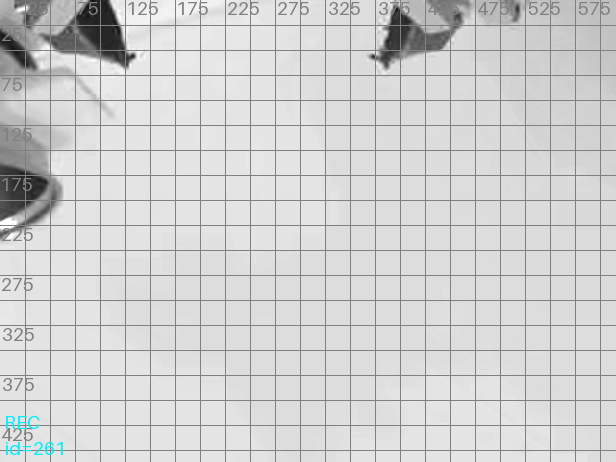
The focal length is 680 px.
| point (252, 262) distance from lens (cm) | 65.9 |
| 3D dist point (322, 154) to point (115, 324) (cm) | 26.3 |
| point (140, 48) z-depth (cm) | 69.8 |
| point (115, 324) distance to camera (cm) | 65.8 |
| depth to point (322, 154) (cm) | 67.2 |
